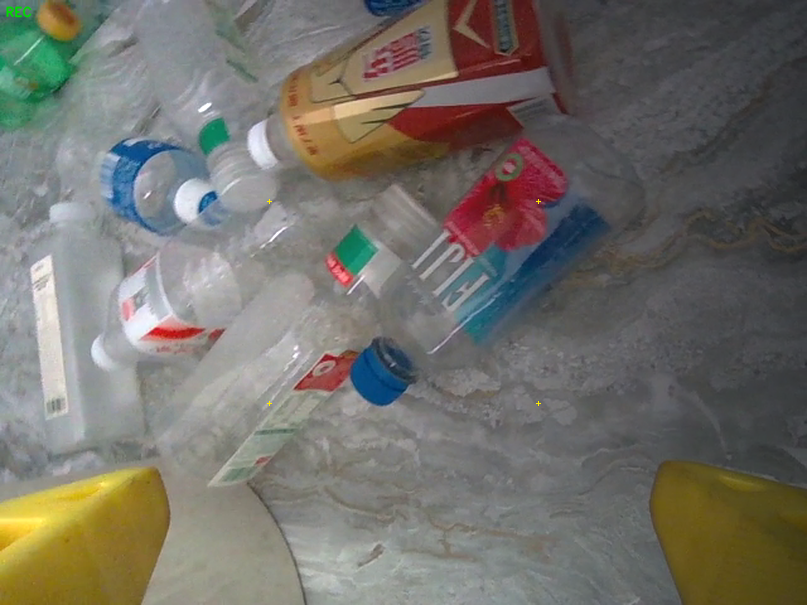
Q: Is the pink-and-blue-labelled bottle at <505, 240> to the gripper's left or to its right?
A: right
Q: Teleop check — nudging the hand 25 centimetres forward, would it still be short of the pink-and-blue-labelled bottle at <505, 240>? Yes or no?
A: no
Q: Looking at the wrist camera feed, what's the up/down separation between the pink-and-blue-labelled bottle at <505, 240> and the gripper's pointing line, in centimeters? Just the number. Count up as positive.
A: 0.8
